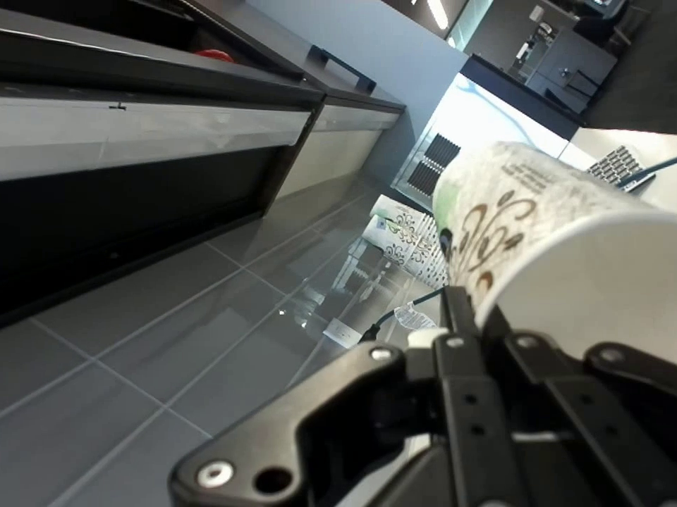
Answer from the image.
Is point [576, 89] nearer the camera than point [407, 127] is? no
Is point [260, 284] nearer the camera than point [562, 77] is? yes
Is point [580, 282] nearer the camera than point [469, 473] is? no
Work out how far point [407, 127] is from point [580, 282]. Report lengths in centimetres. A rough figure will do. Point [407, 127] and point [580, 282] sit about 231 centimetres from each other.
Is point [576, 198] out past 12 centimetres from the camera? yes
